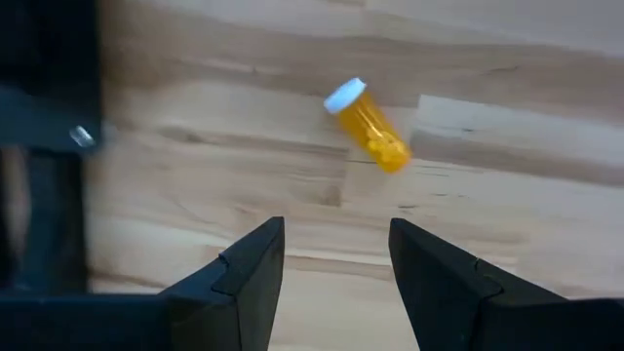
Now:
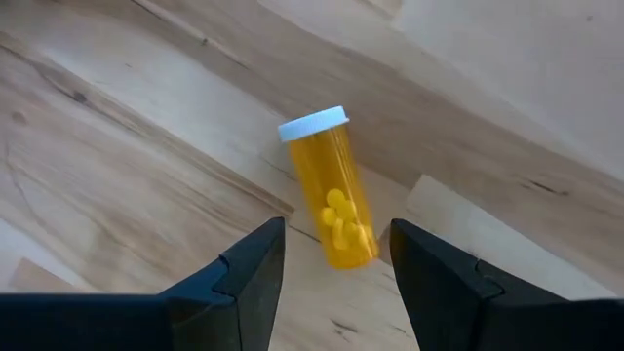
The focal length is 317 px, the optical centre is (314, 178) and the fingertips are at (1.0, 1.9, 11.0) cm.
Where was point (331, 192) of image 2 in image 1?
[369, 130]
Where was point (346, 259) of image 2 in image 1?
[393, 165]
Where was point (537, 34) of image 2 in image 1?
out of view
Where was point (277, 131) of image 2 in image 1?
[323, 107]
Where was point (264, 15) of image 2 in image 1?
[284, 37]
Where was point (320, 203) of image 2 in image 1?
[365, 140]
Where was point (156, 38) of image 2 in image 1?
[225, 83]
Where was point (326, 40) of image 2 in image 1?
[328, 36]
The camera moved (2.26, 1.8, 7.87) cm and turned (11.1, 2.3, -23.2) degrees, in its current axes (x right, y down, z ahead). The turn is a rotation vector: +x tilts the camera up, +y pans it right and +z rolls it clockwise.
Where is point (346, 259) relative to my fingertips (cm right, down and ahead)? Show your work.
Same point in image 1: (393, 165)
Lens distortion: small
With the camera's turn undone = (393, 165) rotated by (-11.1, -2.3, 23.2) degrees = (368, 255)
Shift in x = 368 - 346 = 22 px
Pixels from centre = 368 - 314 = 54 px
Depth = (focal length × move right - pixels from centre × move ahead) / shift = (317 × 2.26 - 54 × 7.87) / 22 = (716.42 - 424.98) / 22 = 291.44 / 22 = 13.2 cm
Right of the camera = (x - centre x) × depth / focal length = (346 - 314) × 13.2 / 317 = 1.3 cm
Down from the camera = (y - centre y) × depth / focal length = (259 - 178) × 13.2 / 317 = 3.4 cm
Offset = (right, down, depth) - fingertips = (1.3, 3.4, 13.2) - (1.0, 1.9, 11.0) = (0.3, 1.5, 2.2) cm
Would the fingertips close on that exact spot? no
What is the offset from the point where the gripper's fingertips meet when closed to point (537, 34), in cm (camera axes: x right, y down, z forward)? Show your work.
Same point in image 1: out of view, so can't triangulate
Estimated depth ≈ 13.6 cm
Right of the camera ≈ 9.7 cm
Down from the camera ≈ -6.3 cm
Offset = (right, down, depth) - fingertips = (9.7, -6.3, 13.6) - (1.0, 1.9, 11.0) = (8.7, -8.2, 2.6) cm
Would the fingertips close on that exact spot? no
